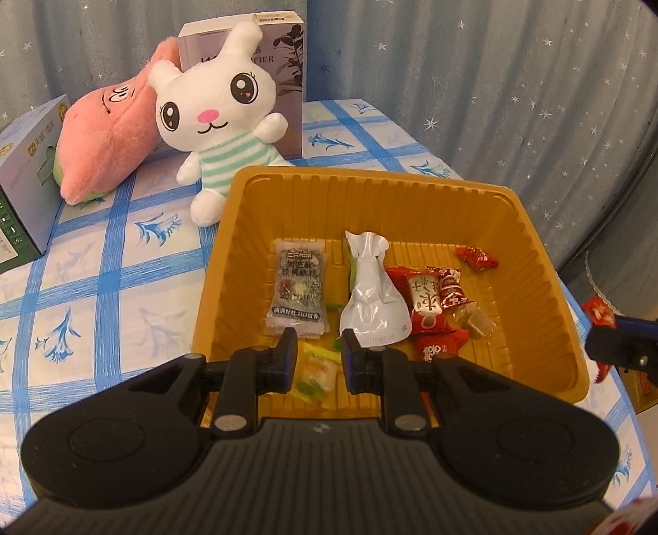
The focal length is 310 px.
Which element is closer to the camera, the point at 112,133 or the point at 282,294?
the point at 282,294

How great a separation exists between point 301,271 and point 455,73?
0.547 meters

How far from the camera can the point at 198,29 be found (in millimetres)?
239

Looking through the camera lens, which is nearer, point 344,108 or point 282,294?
point 282,294

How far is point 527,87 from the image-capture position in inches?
20.78

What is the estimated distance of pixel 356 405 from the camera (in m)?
0.201

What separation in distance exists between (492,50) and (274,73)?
0.457m

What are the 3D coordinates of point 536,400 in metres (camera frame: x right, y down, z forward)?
(0.055, 0.036, 0.058)

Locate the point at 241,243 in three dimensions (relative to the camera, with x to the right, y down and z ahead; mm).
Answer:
(-59, -13, 221)

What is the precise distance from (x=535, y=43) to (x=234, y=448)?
0.824 m

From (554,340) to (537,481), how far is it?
0.211m

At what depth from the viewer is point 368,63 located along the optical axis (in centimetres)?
50.0

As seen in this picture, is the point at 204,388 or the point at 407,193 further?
the point at 407,193

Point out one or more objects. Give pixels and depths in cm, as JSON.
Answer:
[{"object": "grey packet", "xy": [297, 288], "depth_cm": 23.3}, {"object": "pink plush", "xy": [107, 136], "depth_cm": 26.7}, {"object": "yellow plastic tray", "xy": [535, 264], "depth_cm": 22.1}, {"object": "grey carton", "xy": [288, 74], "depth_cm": 29.6}, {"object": "green-yellow candy", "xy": [316, 373], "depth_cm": 20.4}, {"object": "silver pouch", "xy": [372, 296], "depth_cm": 22.3}]

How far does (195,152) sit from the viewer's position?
0.270m

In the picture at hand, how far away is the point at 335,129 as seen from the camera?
450mm

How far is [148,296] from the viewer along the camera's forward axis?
245mm

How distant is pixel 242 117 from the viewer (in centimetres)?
24.6
